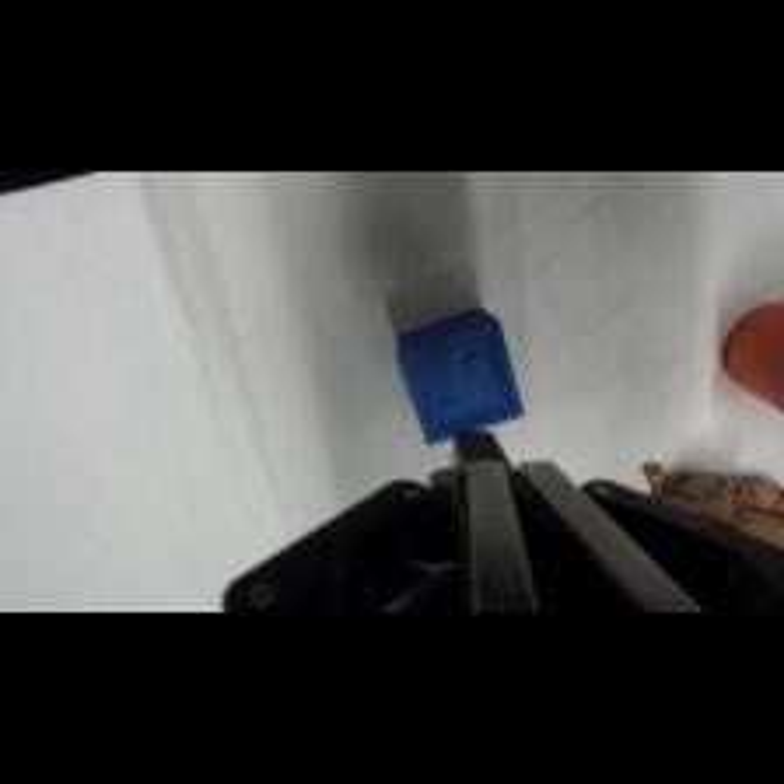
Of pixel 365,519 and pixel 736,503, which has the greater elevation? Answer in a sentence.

Pixel 365,519 is higher.

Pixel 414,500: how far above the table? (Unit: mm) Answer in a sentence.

It's 172 millimeters up.

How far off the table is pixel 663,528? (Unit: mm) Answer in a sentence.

Its height is 185 millimeters.

